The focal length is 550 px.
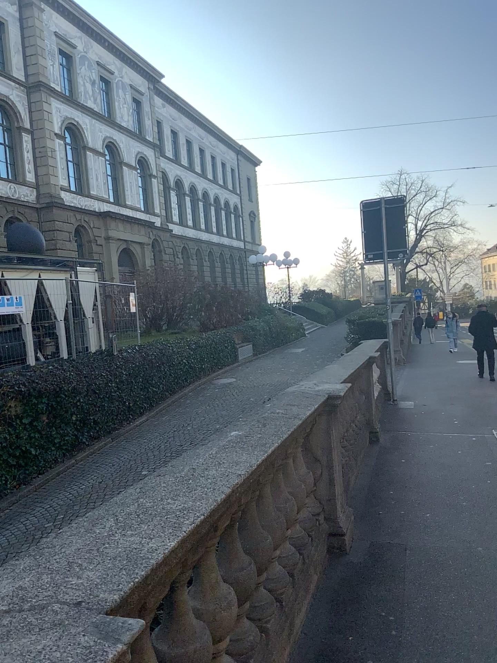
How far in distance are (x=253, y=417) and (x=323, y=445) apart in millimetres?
949

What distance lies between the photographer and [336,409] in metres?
3.80

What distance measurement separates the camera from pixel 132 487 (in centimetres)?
171

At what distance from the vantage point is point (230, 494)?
1653mm

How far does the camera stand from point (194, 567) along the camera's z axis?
1.87 metres

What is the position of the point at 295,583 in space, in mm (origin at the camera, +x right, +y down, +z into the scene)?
(247, 1337, 2846)

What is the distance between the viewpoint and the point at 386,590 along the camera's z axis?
122 inches

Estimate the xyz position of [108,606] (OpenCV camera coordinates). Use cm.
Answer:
(-25, 52, 101)

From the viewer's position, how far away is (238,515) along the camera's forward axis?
224 centimetres

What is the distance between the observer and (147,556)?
1211 mm

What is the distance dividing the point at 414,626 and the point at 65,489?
6.52 feet

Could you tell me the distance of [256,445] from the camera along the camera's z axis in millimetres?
2189

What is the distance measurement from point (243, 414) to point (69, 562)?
172 centimetres

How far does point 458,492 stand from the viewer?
4625 millimetres

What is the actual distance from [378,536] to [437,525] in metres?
0.48

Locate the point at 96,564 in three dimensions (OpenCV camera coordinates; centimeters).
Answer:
(-32, 50, 115)
